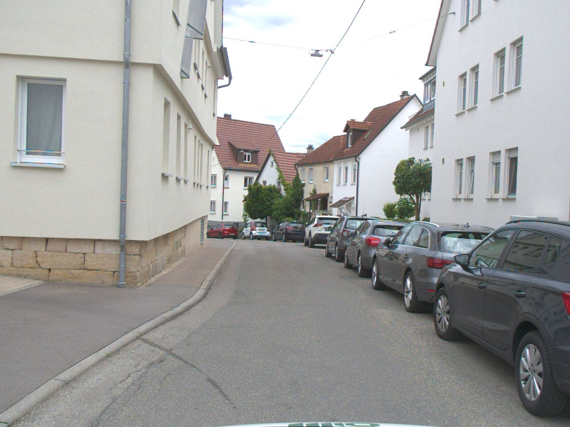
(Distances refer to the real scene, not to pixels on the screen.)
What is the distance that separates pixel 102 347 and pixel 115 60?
220 inches

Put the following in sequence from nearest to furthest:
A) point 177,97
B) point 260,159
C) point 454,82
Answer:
point 177,97
point 454,82
point 260,159

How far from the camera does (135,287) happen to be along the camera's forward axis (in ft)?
34.2

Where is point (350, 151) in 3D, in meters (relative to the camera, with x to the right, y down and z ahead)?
(4.92, -4.46, 42.91)

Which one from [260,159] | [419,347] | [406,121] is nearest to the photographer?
[419,347]

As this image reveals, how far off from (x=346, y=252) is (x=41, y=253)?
944cm

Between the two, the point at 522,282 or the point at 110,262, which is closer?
the point at 522,282

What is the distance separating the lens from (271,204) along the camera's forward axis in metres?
54.5

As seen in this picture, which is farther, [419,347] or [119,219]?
[119,219]

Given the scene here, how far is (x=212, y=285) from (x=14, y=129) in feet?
15.1

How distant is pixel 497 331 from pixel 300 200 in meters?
46.1

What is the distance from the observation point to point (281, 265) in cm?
1732

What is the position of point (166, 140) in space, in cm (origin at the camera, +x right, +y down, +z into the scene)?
(-251, -149, 1224)

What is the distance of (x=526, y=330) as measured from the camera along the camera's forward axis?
5.01 metres

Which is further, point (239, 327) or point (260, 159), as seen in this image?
point (260, 159)

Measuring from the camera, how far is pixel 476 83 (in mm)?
18514

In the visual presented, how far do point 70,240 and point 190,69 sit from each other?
4.69m

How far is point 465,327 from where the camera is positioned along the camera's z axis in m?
6.55

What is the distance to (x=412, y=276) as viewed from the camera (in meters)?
9.23

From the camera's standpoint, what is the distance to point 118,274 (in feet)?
33.9

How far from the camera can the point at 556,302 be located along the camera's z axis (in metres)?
4.50

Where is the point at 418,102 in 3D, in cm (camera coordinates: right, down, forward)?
(966, -765, 4116)

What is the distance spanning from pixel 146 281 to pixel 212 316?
2789 millimetres
